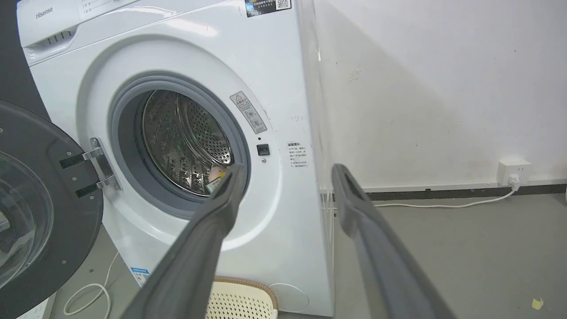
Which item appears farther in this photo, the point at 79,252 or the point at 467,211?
the point at 467,211

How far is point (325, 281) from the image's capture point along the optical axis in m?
0.481

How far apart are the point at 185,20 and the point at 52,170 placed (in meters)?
0.419

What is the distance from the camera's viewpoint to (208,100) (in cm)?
39.4

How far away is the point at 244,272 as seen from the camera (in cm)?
52.7

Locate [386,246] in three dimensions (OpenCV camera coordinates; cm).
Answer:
(3.4, 2.9, 7.0)

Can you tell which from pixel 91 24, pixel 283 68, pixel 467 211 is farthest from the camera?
pixel 467 211

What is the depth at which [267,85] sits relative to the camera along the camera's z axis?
34.3 cm

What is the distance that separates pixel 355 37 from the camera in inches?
28.97

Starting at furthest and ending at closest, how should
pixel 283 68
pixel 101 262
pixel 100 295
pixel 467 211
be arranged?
pixel 101 262
pixel 467 211
pixel 100 295
pixel 283 68

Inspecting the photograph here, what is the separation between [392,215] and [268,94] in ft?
2.535

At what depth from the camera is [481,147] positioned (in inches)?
30.93

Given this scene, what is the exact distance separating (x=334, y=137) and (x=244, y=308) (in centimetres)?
66.0

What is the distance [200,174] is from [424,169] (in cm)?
84.4

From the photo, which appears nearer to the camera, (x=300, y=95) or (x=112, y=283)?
(x=300, y=95)

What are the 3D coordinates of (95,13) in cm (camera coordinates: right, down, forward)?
(-33.0, -25.3, 36.7)

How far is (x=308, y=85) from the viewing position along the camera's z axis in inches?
13.49

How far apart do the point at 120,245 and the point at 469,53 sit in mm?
1229

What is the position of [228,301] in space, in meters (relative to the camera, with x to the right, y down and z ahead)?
(-0.140, 0.379, 0.557)

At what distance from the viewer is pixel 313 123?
378 millimetres

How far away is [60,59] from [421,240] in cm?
109.0

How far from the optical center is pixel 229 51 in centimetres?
33.6

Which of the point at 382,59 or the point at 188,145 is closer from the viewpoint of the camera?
the point at 188,145
